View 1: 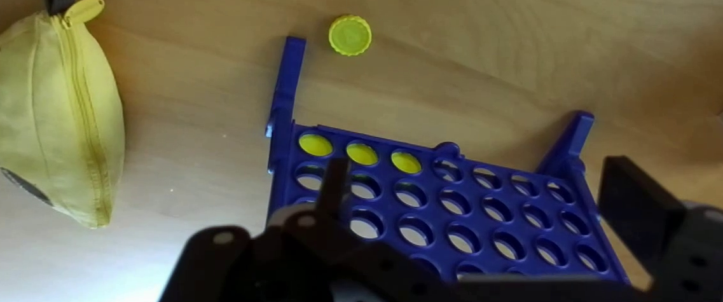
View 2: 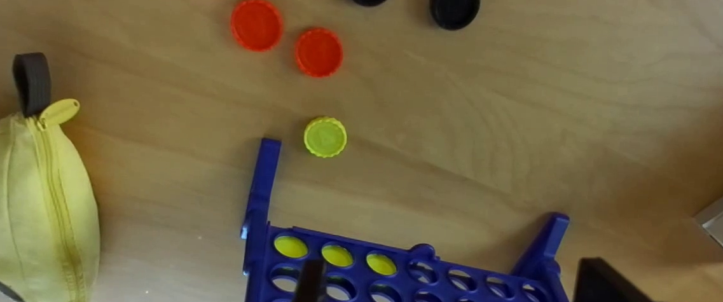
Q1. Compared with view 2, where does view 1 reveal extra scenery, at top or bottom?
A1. Bottom.

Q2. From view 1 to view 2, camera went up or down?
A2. Up.

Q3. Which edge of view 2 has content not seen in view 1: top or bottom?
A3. Top.

